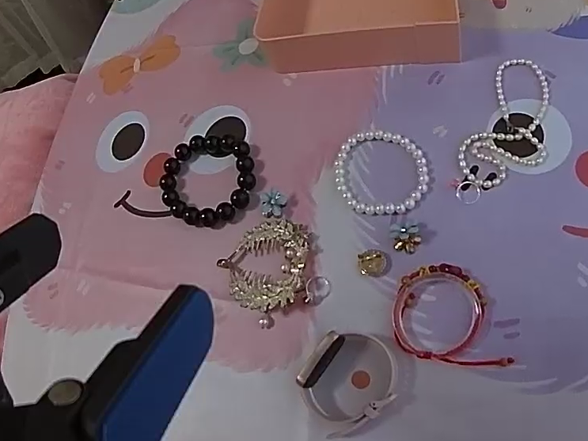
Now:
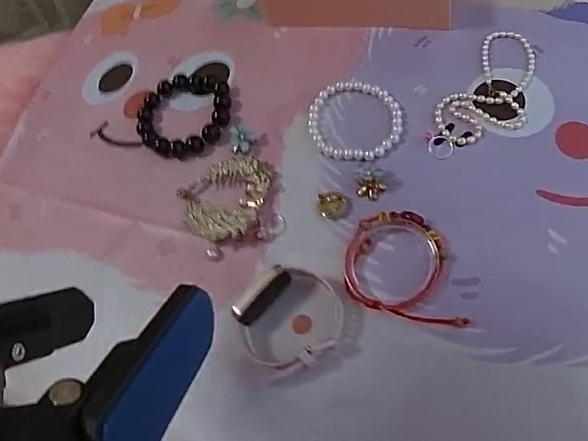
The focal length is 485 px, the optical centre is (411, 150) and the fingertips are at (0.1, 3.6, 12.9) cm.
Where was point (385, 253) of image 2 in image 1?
[429, 305]
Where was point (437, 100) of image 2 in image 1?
[458, 142]
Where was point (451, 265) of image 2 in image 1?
[492, 310]
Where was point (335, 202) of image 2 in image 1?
[375, 260]
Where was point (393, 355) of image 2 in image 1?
[447, 398]
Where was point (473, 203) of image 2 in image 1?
[505, 246]
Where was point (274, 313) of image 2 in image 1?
[332, 372]
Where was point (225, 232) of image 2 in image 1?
[273, 302]
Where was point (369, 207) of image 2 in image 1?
[407, 260]
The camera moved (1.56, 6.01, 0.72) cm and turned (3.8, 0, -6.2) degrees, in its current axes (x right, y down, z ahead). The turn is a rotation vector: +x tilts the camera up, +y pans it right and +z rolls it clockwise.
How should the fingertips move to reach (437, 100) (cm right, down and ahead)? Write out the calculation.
In image 1: (458, 142)
Lens distortion: small
Corrected for the turn = (458, 142) rotated by (-3.8, 0, 6.2) degrees = (457, 179)
Shift in y = 179 - 100 = 79 px
Pixels from centre = 179 - 150 = 29 px
Depth = (focal length * move down - pixels from centre * move ahead) / shift = (485 * 6.01 - 29 * 0.72) / 79 = (2914.85 - 20.88) / 79 = 2893.97 / 79 = 36.6 cm
Right of the camera = (x - centre x) * depth / focal length = (437 - 411) * 36.6 / 485 = 2.0 cm
Down from the camera = (y - centre y) * depth / focal length = (100 - 150) * 36.6 / 485 = -3.8 cm
Offset = (right, down, depth) - fingertips = (2.0, -3.8, 36.6) - (0.1, 3.6, 12.9) = (1.9, -7.4, 23.7) cm
Would closing now pinch that exact spot? no
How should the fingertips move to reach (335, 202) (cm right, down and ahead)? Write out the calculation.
In image 1: (375, 260)
Lens distortion: small
Corrected for the turn = (375, 260) rotated by (-3.8, 0, 6.2) degrees = (361, 290)
Shift in y = 290 - 202 = 88 px
Pixels from centre = 290 - 150 = 140 px
Depth = (focal length * move down - pixels from centre * move ahead) / shift = (485 * 6.01 - 140 * 0.72) / 88 = (2914.85 - 100.8) / 88 = 2814.05 / 88 = 32.0 cm
Right of the camera = (x - centre x) * depth / focal length = (335 - 411) * 32.0 / 485 = -5.0 cm
Down from the camera = (y - centre y) * depth / focal length = (202 - 150) * 32.0 / 485 = 3.4 cm
Offset = (right, down, depth) - fingertips = (-5.0, 3.4, 32.0) - (0.1, 3.6, 12.9) = (-5.1, -0.2, 19.1) cm
Would closing now pinch that exact spot? no
